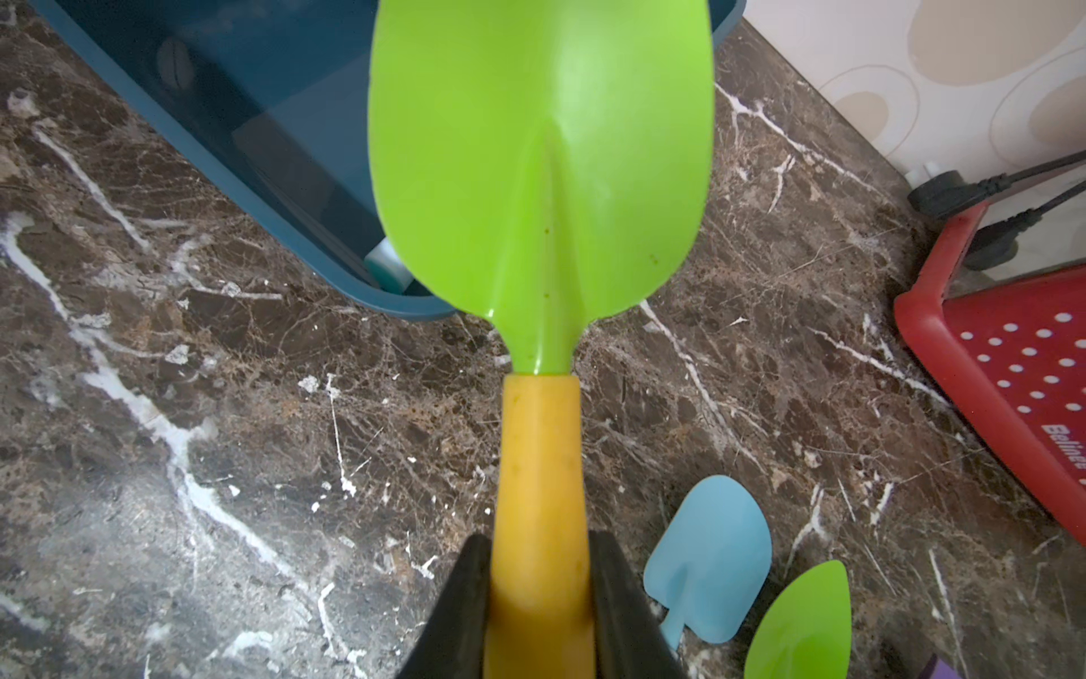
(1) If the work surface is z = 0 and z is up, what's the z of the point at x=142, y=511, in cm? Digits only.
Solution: 0.0
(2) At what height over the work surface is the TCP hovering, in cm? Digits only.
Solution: 13.5
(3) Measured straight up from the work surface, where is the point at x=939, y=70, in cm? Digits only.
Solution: 5.0
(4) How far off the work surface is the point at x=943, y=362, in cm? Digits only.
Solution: 2.7
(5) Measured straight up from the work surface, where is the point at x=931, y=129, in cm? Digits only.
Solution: 2.0
